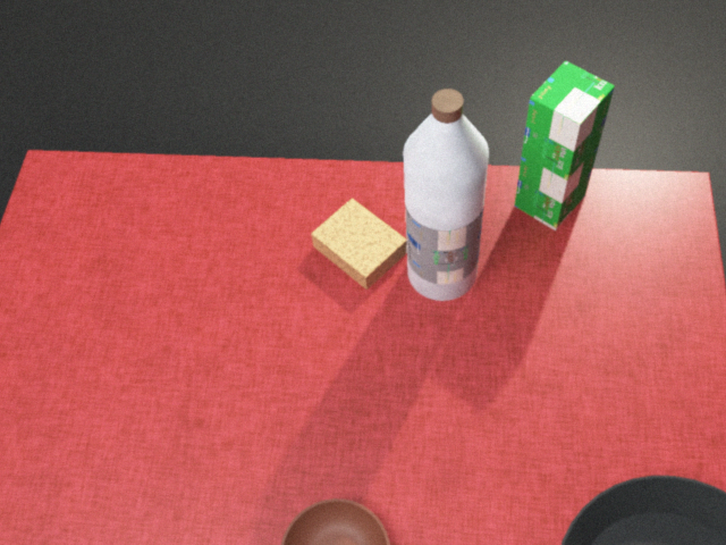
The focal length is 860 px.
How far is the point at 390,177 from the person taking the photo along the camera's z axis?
3.816 feet

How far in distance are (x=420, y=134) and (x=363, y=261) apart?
24.5cm

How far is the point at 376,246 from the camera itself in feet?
3.506

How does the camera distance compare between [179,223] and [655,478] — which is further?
[179,223]

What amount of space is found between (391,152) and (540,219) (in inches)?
37.29

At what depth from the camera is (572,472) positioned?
937 millimetres

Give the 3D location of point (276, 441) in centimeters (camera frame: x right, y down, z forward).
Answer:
(-9.9, 19.2, 97.8)

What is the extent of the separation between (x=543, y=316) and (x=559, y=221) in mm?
133

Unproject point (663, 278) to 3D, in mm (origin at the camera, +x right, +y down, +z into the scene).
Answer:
(370, 8, 1055)

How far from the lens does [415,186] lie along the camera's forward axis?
883 millimetres

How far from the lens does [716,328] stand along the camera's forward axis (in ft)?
3.332

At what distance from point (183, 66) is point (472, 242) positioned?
57.35 inches

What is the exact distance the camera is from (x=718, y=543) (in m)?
0.885

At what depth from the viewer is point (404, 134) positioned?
6.697ft

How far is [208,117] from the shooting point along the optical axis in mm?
2109

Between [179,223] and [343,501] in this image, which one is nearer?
[343,501]

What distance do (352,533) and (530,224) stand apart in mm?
455

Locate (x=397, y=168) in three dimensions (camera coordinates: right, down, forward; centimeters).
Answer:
(4.7, -14.2, 117.0)

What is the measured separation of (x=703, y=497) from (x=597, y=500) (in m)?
0.112

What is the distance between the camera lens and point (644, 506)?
90.1cm
